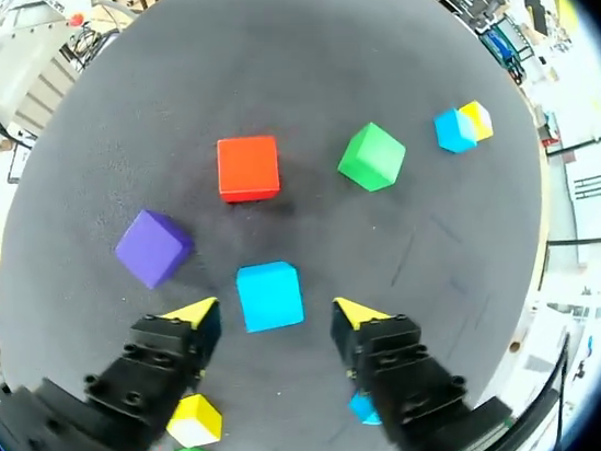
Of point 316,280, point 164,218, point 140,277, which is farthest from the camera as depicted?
point 316,280

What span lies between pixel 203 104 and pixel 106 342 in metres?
0.188

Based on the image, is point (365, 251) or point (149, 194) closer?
point (149, 194)

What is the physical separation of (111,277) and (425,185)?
24.6 centimetres

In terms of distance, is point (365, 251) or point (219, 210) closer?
point (219, 210)

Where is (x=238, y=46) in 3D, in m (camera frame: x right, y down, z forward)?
(-0.047, -0.143, 0.139)

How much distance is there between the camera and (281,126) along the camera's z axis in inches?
5.68

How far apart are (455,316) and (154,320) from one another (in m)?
0.242

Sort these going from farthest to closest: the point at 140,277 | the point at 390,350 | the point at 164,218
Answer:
the point at 164,218 → the point at 140,277 → the point at 390,350

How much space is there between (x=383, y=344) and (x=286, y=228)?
0.298 feet

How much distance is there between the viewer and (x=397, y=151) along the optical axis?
0.131 m

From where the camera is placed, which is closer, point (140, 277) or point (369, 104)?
point (140, 277)

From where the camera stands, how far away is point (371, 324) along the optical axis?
0.268 ft

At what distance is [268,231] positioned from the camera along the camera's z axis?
0.140 metres

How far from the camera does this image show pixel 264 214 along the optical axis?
0.140 m

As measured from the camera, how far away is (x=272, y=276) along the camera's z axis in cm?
11.0

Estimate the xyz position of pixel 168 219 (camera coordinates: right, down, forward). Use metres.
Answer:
(-0.079, -0.003, 0.122)

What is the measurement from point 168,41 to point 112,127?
0.091 meters

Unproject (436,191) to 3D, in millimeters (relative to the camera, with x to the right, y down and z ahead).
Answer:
(117, -29, 173)

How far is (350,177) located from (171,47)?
0.181 metres

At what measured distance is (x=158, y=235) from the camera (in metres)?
0.097

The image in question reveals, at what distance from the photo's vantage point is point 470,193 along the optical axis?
0.186 meters

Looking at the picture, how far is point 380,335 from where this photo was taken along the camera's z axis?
0.073 meters
